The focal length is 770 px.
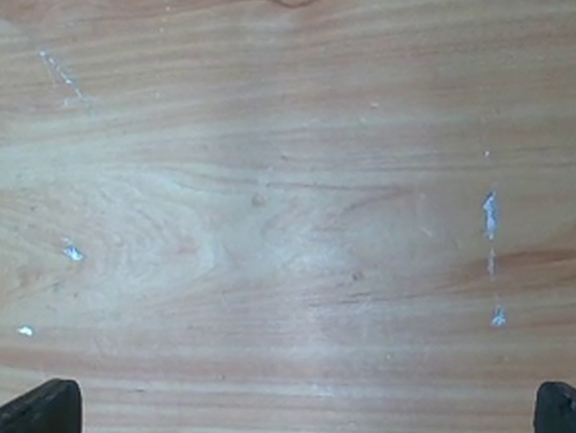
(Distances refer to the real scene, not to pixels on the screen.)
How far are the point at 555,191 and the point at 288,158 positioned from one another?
8.6 centimetres

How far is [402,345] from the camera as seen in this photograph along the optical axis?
0.823 feet

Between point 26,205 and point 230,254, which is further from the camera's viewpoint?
point 26,205

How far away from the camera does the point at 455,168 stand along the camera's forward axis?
238 mm

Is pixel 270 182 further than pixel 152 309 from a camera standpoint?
No

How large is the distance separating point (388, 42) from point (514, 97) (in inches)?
1.66

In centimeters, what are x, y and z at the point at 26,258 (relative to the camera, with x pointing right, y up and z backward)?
(-10.4, -1.7, -30.7)

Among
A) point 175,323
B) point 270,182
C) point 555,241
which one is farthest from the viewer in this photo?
point 175,323

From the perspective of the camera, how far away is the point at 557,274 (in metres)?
0.23

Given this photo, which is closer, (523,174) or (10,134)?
(523,174)

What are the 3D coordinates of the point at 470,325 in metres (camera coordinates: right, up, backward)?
(0.059, -0.035, -0.241)

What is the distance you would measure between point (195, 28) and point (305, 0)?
40 mm

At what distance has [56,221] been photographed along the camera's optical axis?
29.9 cm

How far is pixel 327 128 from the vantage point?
0.25 m

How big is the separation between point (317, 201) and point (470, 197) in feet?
0.17

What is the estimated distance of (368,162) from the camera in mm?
248

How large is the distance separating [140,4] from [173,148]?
5.0cm

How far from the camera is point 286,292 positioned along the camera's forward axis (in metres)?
0.27

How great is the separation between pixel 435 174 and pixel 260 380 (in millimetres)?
97

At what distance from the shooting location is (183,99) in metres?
0.27

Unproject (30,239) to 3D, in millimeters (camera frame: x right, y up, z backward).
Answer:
(-101, -9, -304)

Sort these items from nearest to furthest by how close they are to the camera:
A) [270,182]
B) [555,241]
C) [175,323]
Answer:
[555,241] < [270,182] < [175,323]

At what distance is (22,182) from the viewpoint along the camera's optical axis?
30.2 centimetres
